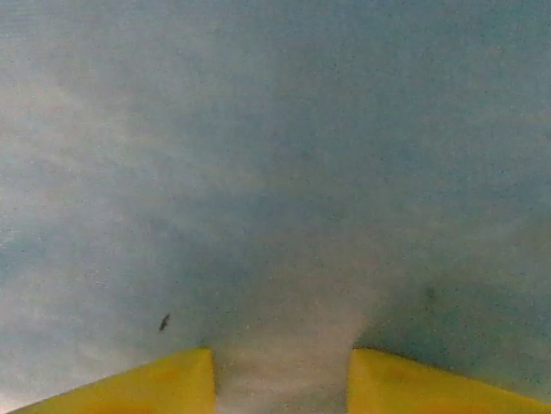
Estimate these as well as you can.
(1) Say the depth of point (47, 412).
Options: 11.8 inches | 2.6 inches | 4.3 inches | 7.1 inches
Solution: 2.6 inches
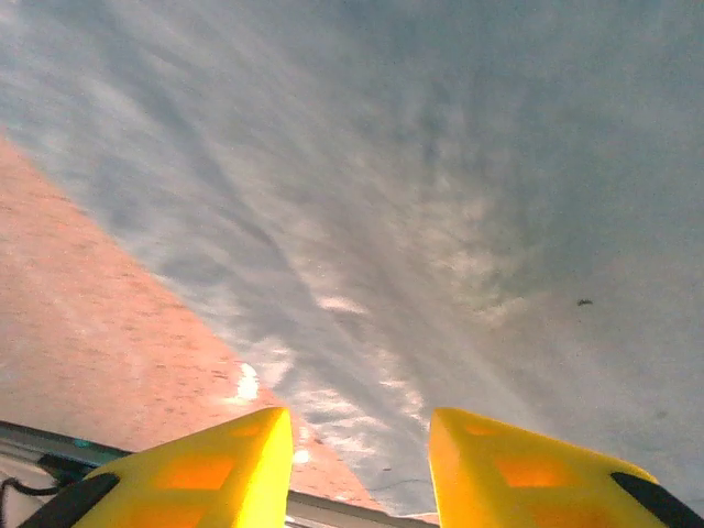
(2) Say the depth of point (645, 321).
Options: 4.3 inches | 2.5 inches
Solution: 4.3 inches
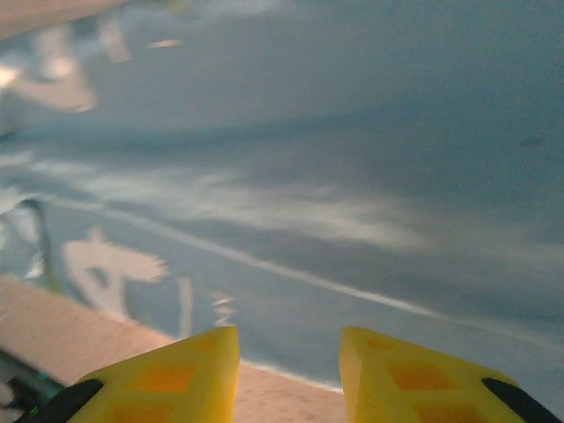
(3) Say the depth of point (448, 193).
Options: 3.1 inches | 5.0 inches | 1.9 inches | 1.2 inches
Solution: 5.0 inches
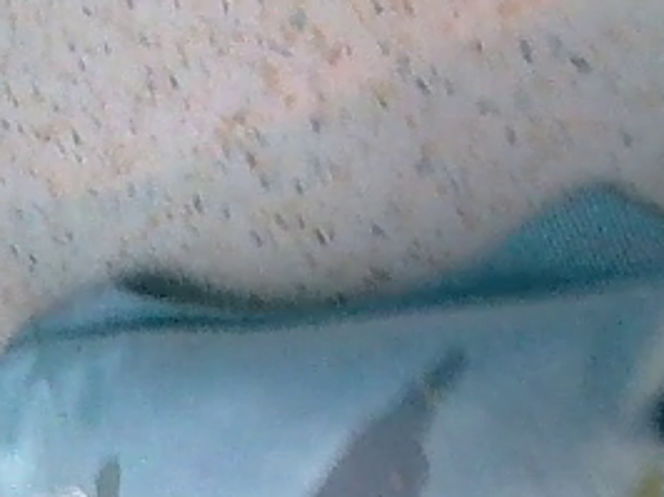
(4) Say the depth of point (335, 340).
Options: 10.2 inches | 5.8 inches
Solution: 5.8 inches
